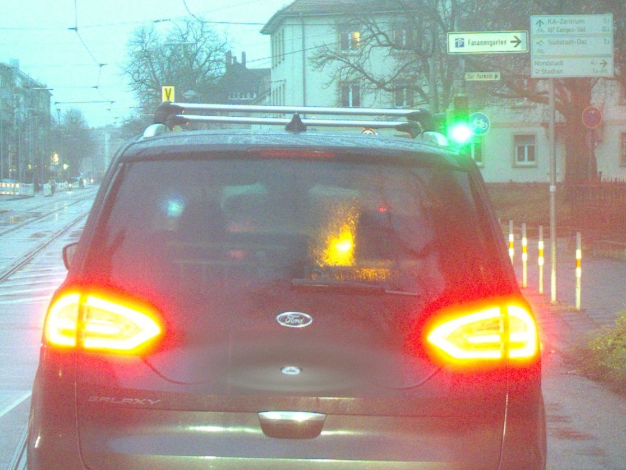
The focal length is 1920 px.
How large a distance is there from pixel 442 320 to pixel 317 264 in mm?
438

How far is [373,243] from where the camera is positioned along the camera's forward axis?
6.17m

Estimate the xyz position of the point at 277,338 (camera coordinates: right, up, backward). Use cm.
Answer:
(-11, -33, -613)

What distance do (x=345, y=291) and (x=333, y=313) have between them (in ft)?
0.28

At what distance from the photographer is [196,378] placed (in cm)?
613

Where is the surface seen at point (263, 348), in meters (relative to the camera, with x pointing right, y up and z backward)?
(-0.16, -0.36, -6.14)

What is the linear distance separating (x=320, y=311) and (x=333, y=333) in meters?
0.09

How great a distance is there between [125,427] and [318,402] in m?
0.62

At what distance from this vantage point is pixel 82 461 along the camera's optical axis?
611cm

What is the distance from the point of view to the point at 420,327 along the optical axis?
20.4 feet

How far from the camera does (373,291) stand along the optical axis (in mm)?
6153

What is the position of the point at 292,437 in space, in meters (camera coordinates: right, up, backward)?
(-0.07, -0.63, -6.09)

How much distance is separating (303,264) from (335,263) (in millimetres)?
106

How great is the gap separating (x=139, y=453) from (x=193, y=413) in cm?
22

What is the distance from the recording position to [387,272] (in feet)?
20.2

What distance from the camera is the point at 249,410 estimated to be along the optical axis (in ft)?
20.1

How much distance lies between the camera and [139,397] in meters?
6.11

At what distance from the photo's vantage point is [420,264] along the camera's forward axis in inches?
245
